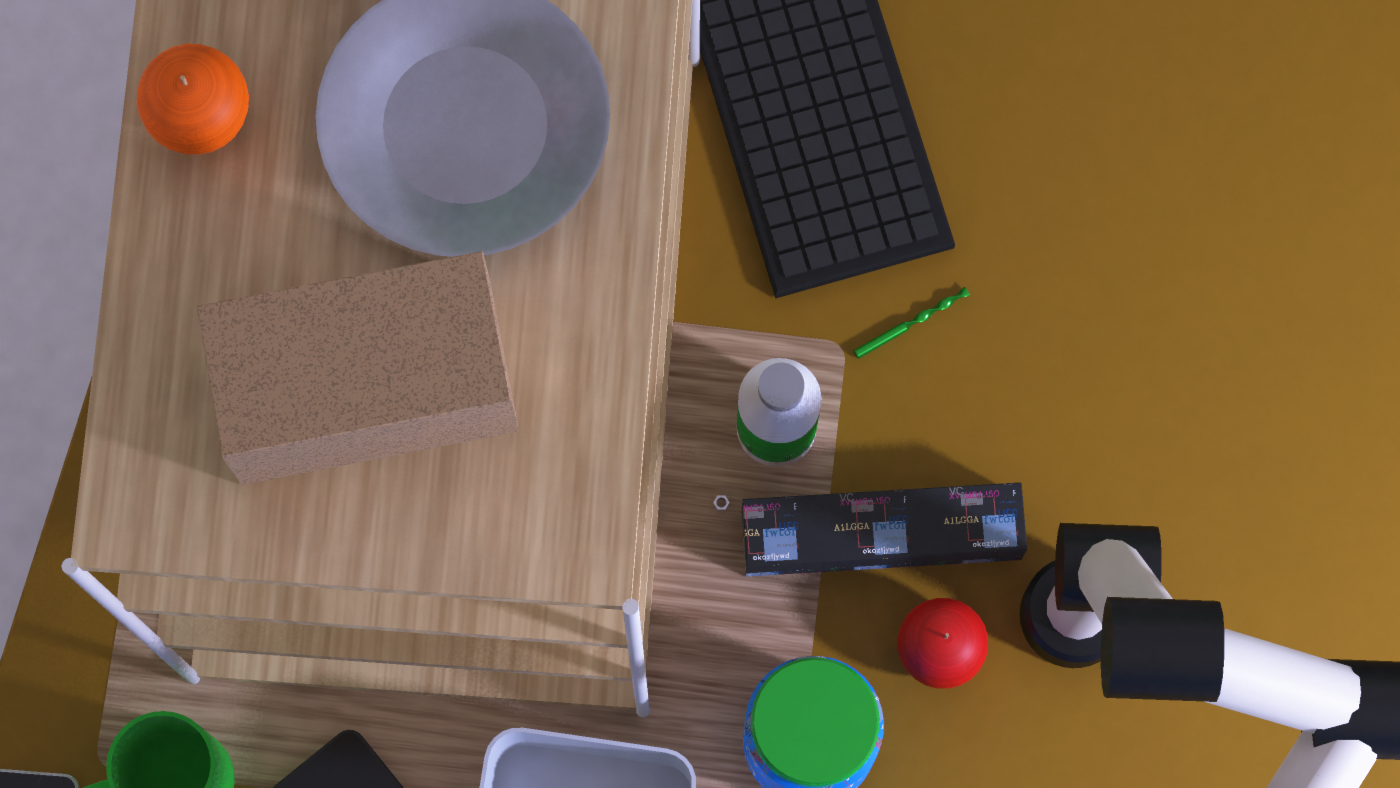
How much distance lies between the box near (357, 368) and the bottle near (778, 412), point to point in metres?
Approximately 0.48 metres

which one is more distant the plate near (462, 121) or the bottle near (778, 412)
The bottle

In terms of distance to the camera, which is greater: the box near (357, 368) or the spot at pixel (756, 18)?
The spot at pixel (756, 18)

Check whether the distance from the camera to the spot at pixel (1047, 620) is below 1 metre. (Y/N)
N

